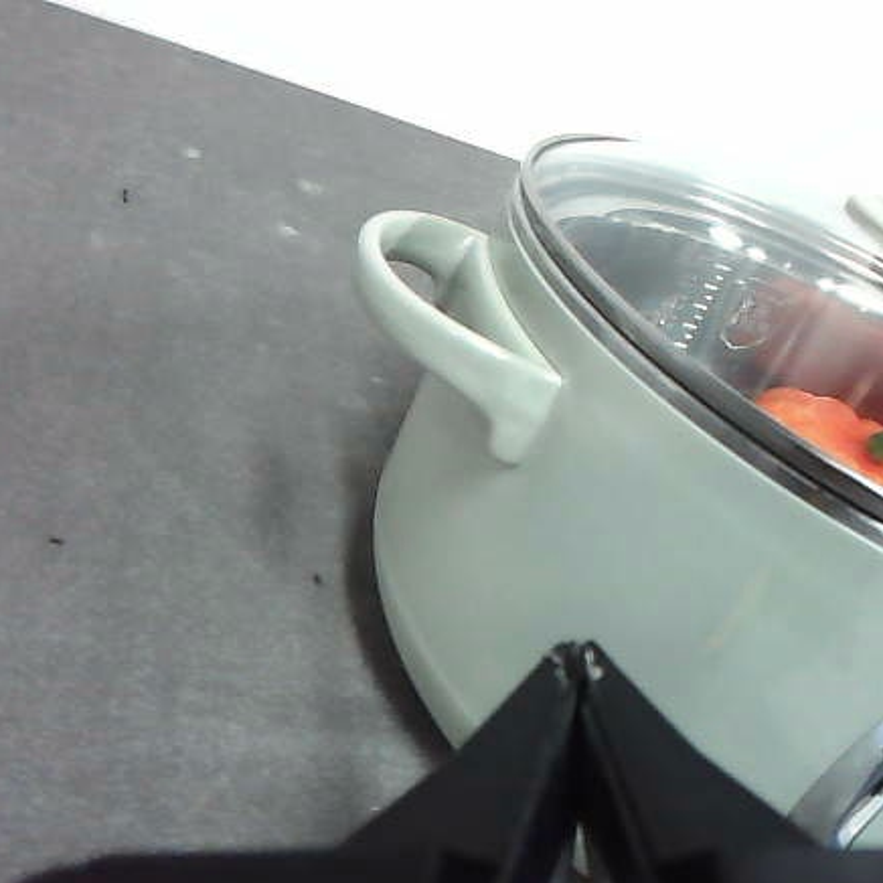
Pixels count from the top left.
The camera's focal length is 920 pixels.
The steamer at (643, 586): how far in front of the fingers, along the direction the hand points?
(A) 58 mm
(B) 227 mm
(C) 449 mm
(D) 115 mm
(A) 58 mm
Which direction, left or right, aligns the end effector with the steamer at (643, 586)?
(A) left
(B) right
(B) right
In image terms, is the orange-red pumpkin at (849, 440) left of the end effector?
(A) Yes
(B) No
(B) No
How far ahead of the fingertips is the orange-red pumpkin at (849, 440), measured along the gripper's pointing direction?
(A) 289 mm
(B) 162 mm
(B) 162 mm
